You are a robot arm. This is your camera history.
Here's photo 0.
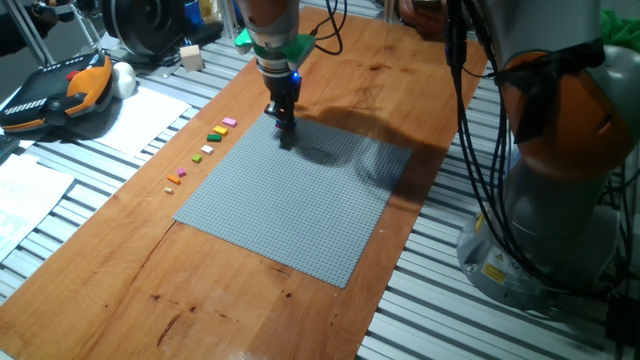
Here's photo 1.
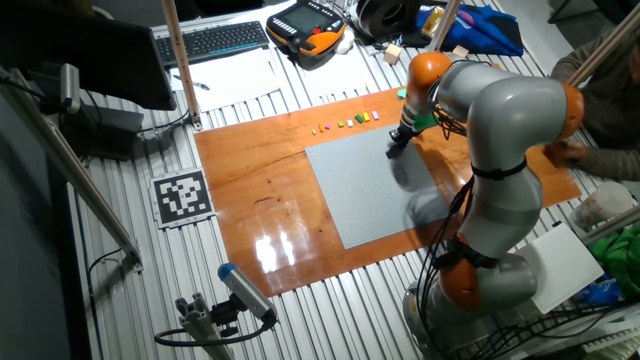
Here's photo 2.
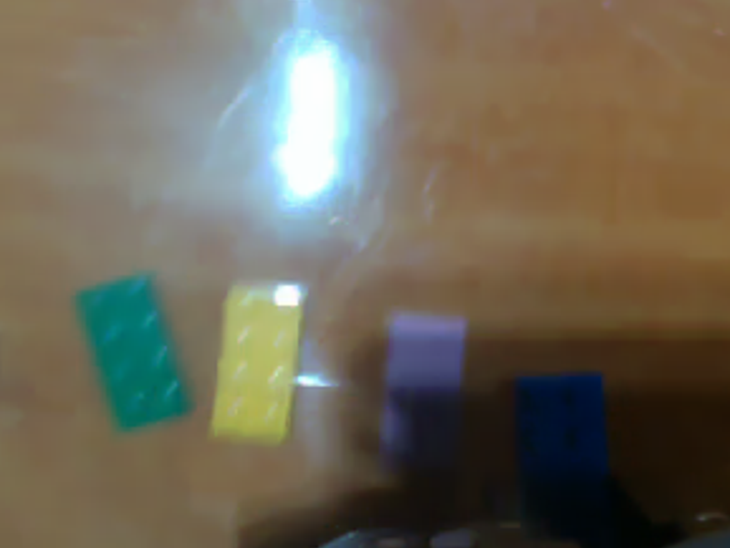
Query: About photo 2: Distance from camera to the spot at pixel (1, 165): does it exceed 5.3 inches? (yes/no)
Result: Yes.
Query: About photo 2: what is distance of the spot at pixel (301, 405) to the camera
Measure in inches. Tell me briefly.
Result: Roughly 9.9 inches.
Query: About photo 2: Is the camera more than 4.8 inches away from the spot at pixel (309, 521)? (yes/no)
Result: Yes.
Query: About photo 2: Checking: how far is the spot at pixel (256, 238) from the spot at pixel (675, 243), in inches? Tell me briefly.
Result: 3.7 inches
